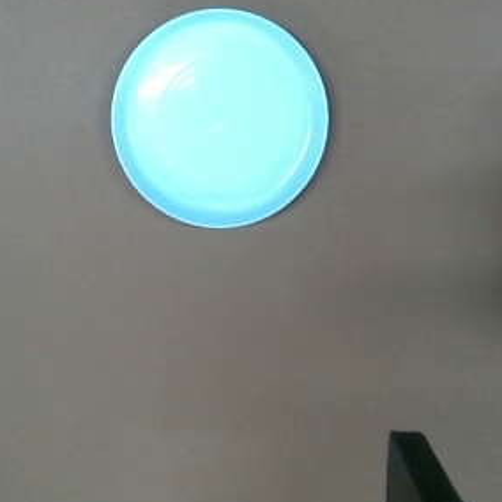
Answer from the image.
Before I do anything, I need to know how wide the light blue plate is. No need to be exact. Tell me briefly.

The light blue plate: about 18 cm.

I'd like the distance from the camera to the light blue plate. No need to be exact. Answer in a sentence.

I'd say 59 cm.

